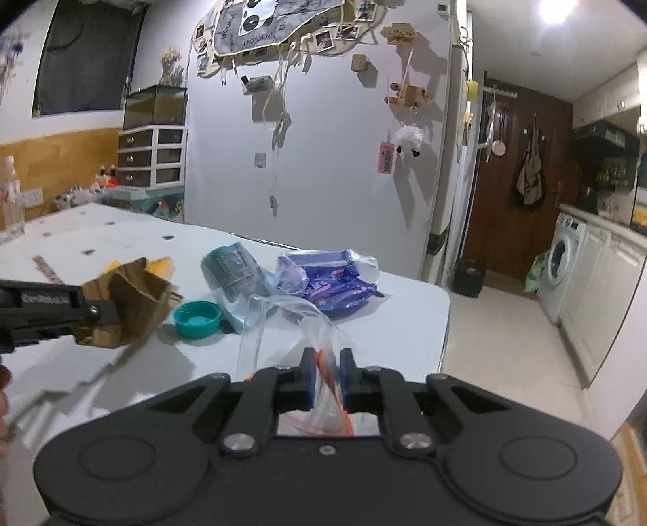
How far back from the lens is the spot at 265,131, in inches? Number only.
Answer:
40.6
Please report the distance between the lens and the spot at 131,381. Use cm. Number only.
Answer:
19.9
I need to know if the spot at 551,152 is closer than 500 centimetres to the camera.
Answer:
Yes
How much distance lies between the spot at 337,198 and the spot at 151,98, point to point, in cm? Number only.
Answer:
98.1
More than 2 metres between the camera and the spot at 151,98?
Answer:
No
